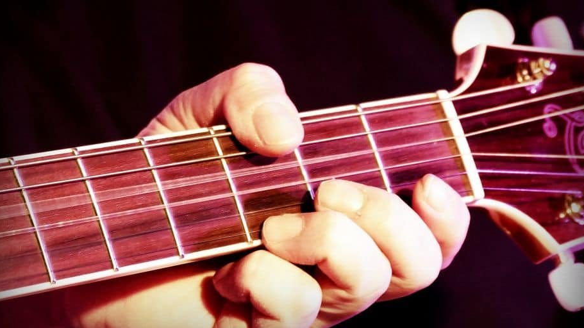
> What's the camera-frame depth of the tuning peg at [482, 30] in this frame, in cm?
The depth is 17.9 centimetres.
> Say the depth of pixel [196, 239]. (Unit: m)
Its depth is about 0.137 metres.
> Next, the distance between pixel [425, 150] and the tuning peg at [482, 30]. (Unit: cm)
Around 5.3 centimetres.
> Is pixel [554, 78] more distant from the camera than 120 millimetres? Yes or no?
Yes
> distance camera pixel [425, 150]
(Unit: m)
I'd say 0.161 metres.
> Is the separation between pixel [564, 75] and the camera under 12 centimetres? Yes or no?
No
